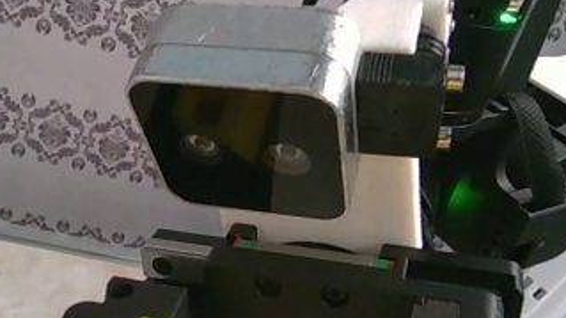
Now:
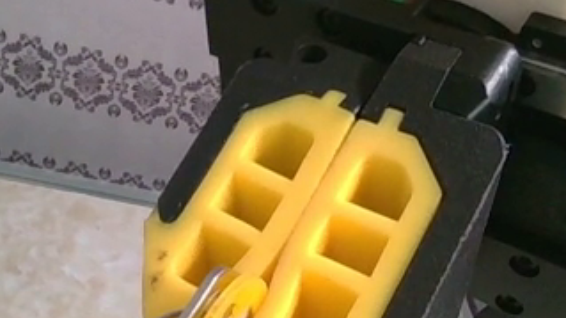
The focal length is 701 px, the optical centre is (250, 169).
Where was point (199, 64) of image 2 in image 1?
[109, 106]
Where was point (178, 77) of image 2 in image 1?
[87, 118]
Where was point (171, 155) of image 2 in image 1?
[75, 197]
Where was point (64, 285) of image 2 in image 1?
out of view
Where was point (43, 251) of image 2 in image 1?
out of view
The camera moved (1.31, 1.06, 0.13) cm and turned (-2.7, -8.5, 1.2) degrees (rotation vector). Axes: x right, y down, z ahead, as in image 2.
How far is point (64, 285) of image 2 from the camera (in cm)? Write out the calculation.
Match in image 1: out of view, so can't triangulate
Depth by eye ≈ 56.2 cm
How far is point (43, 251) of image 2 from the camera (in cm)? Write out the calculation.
Match in image 1: out of view, so can't triangulate
Depth by eye ≈ 58.7 cm
